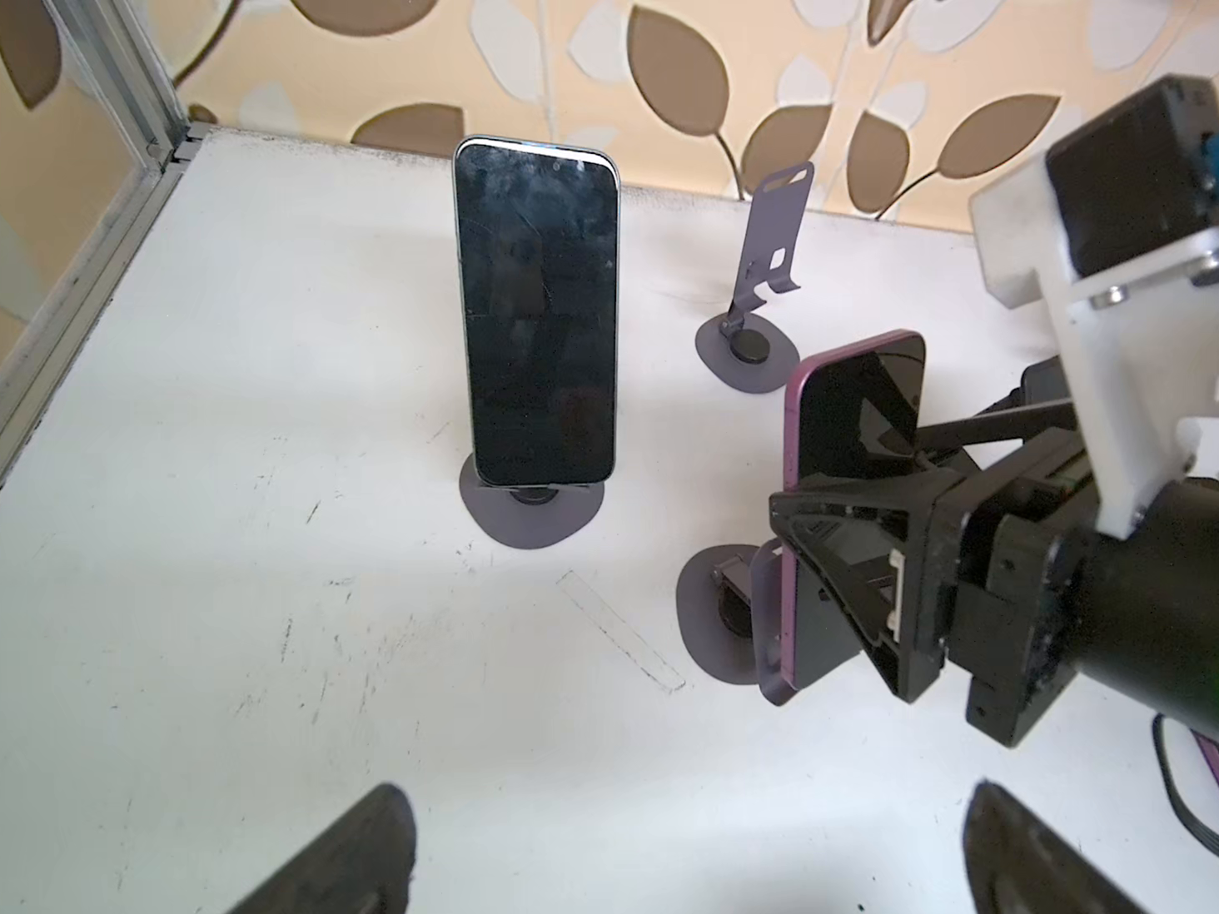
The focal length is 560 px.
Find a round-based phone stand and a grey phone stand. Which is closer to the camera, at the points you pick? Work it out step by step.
Round-based phone stand: at (529, 518), depth ≈ 33.7 cm
Grey phone stand: at (746, 351), depth ≈ 44.4 cm
Depths: 33.7 < 44.4
Closer: round-based phone stand
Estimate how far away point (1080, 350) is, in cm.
13.4
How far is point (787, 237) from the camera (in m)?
0.397
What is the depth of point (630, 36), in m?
0.469
